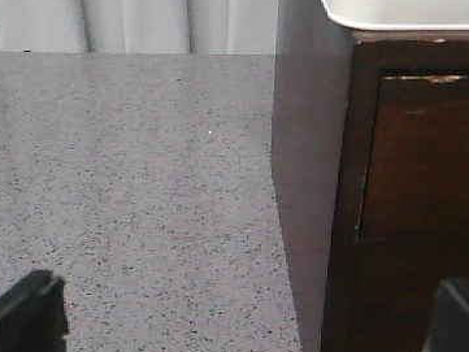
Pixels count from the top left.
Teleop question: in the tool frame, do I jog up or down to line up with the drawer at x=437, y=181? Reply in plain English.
Go down.

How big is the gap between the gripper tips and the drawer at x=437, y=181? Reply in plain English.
17.4cm in a straight line.

